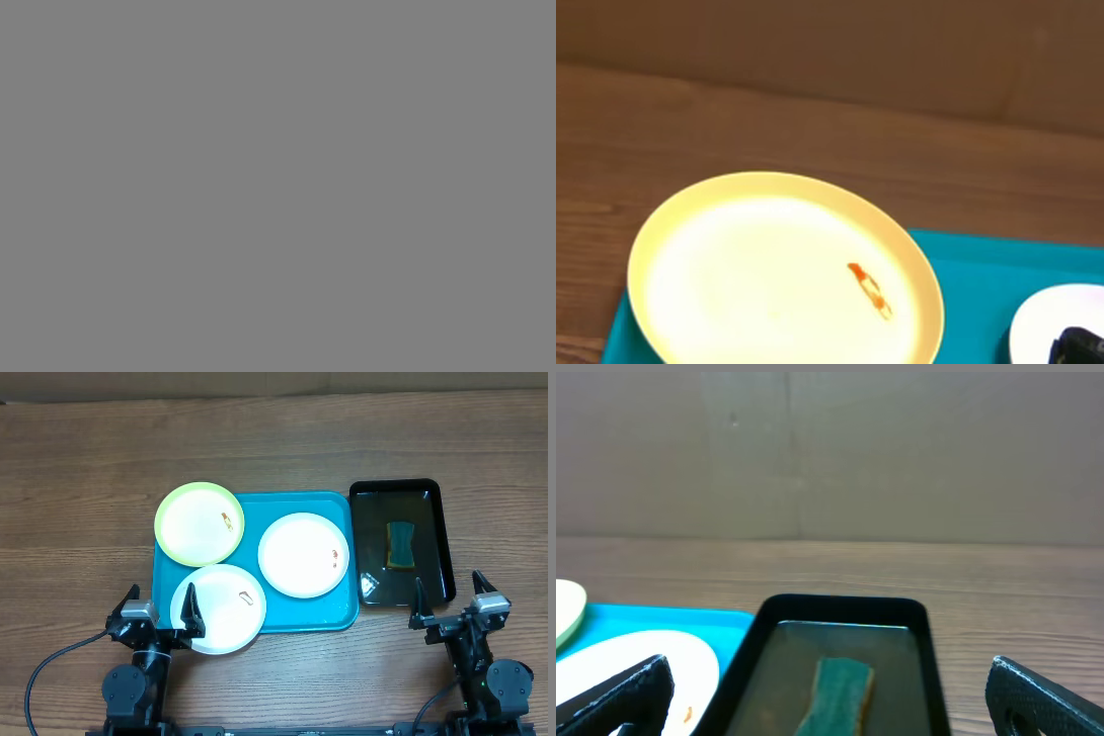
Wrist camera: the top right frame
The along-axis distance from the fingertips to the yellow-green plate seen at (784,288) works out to 7.5 in.
